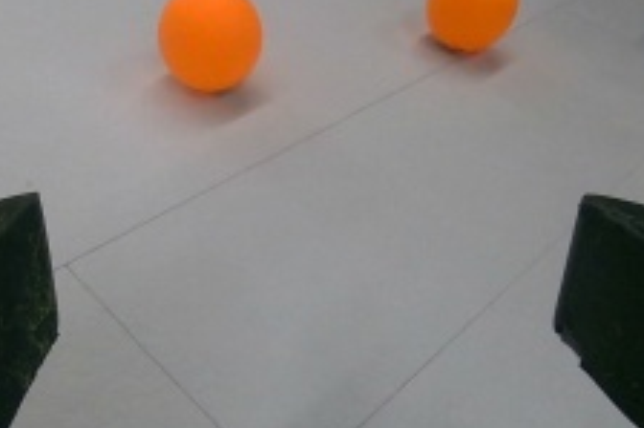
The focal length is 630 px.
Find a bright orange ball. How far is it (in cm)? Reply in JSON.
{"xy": [211, 30], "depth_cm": 22.3}
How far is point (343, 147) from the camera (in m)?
0.235
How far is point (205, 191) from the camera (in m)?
0.211
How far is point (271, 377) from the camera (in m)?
0.165
